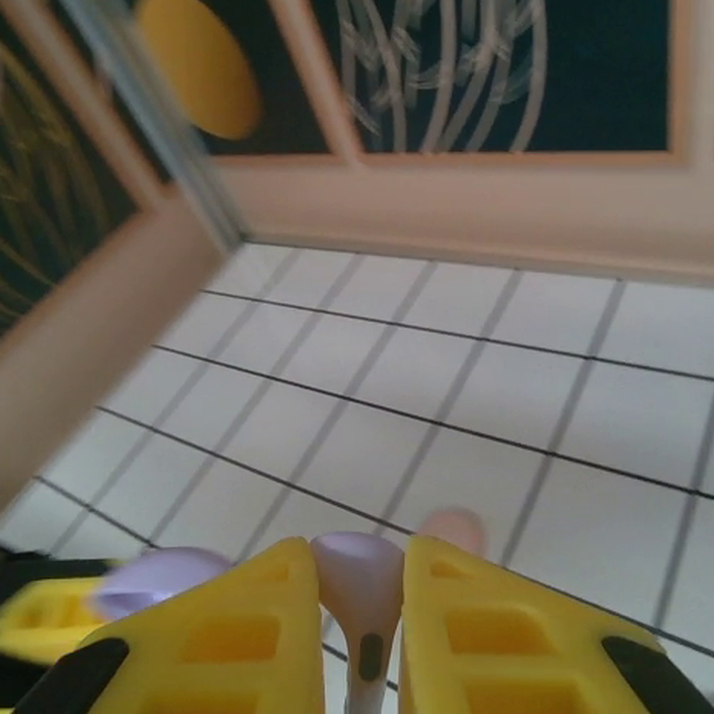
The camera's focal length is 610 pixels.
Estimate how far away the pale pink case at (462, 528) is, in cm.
45.0
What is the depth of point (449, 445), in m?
0.507
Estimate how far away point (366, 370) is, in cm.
60.0
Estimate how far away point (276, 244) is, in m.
0.826
